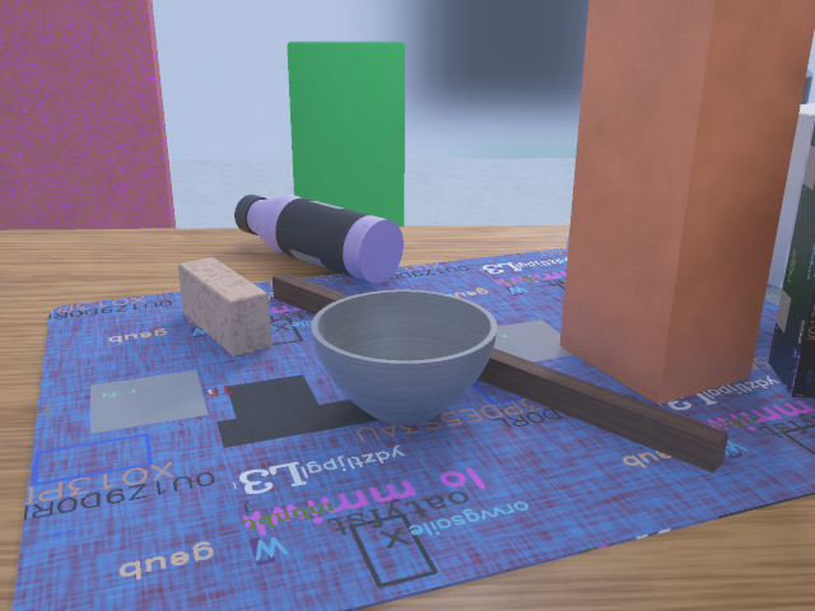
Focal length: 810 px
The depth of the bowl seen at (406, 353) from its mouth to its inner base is 1.6 in.
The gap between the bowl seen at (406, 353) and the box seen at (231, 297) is 2.3 in.
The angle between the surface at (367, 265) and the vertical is 1°.
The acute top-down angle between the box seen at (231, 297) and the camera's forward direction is 36°.
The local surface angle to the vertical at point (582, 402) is 0°.
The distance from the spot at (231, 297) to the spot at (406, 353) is 4.0 in.
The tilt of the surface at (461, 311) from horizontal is 82°.
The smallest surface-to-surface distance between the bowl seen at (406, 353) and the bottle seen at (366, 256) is 4.7 in.
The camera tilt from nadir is 68°.
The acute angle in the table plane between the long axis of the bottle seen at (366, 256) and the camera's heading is 49°.
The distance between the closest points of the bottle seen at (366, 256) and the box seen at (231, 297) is 3.1 in.
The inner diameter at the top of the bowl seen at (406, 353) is 3.2 in.
